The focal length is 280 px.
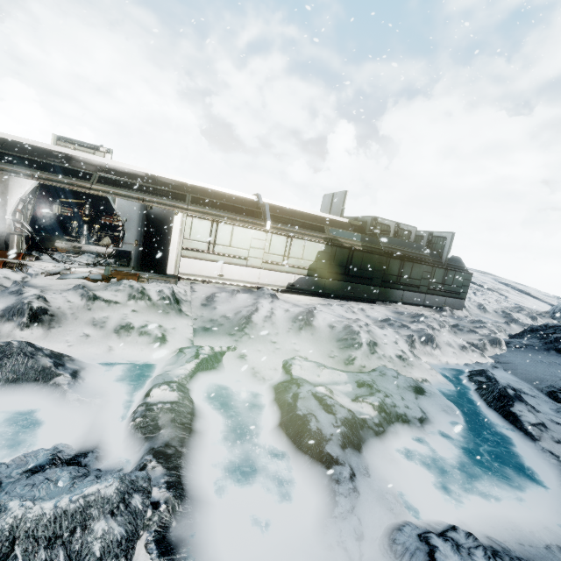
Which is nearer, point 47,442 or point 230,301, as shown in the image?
point 47,442

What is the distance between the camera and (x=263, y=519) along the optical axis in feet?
12.3

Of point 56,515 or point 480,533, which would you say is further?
point 480,533

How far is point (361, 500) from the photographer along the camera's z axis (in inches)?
160

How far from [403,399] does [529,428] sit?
3017 mm

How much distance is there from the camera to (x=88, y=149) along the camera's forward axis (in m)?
14.9

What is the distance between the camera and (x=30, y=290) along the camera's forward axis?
739 cm

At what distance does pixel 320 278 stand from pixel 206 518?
38.9ft

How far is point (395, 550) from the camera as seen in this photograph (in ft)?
11.2

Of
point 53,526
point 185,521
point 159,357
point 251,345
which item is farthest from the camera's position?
point 251,345

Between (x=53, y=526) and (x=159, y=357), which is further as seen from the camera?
(x=159, y=357)

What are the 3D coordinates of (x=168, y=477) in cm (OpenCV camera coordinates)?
(-147, 258, 368)

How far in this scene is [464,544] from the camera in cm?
347

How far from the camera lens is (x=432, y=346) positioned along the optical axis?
37.0 feet

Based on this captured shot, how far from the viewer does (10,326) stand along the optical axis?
640 centimetres

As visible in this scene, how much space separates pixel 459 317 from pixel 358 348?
1175 centimetres

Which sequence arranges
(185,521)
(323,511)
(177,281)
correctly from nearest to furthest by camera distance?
1. (185,521)
2. (323,511)
3. (177,281)

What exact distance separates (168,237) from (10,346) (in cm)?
722

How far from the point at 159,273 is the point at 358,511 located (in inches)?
426

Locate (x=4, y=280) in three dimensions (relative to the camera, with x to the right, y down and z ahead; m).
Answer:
(-7.98, 0.01, 8.12)

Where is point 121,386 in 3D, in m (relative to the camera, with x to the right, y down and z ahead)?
(-3.35, 2.23, 5.91)

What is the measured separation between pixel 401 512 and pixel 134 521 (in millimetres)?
3547

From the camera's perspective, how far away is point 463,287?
60.3ft
